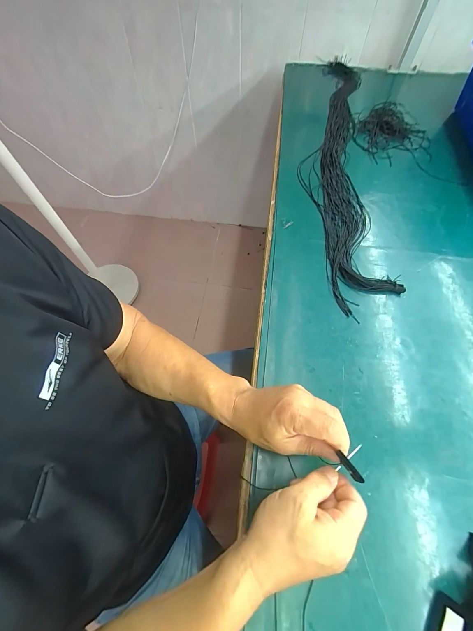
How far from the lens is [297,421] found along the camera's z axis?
0.29 metres

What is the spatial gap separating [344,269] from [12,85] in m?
1.59

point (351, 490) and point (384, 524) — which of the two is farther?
point (384, 524)

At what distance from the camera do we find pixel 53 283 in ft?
0.80

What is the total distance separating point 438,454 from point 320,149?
2.139 feet

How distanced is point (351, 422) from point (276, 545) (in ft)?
0.64

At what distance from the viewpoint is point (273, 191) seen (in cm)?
60.8

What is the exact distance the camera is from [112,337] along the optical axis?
332mm

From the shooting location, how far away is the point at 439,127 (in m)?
0.77

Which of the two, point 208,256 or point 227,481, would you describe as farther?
point 208,256

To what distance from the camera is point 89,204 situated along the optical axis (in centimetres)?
161.9

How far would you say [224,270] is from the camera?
146.4 centimetres

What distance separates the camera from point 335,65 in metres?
0.85

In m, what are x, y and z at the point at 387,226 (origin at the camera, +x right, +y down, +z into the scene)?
(0.296, -0.176, 0.554)

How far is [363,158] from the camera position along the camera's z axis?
66.0 cm

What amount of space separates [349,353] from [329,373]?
0.153 ft

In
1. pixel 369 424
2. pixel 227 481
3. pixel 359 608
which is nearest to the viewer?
pixel 359 608

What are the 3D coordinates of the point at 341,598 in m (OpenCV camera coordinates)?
(0.109, 0.296, 0.295)

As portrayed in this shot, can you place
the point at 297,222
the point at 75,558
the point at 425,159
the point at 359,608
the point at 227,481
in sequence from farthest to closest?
the point at 227,481 → the point at 425,159 → the point at 297,222 → the point at 359,608 → the point at 75,558

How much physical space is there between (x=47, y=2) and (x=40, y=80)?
0.26 m

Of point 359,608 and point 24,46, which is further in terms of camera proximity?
point 24,46

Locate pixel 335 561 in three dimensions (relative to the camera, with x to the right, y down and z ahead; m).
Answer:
(0.083, 0.206, 0.236)

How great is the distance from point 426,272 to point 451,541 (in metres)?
0.39
